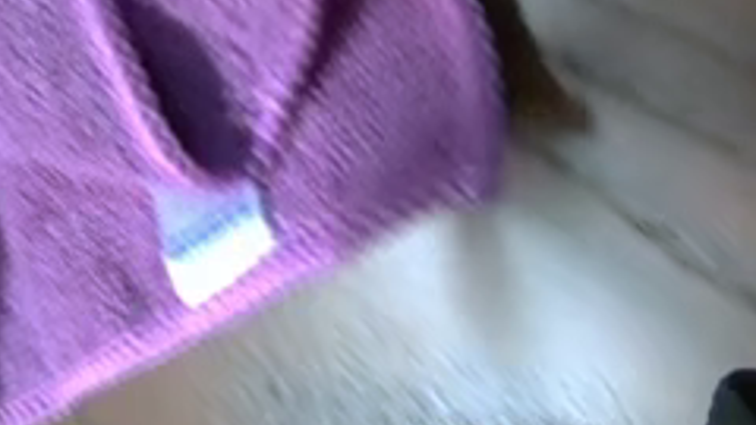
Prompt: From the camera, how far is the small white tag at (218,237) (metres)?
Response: 0.135 meters

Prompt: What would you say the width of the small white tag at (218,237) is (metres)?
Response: 0.013 meters

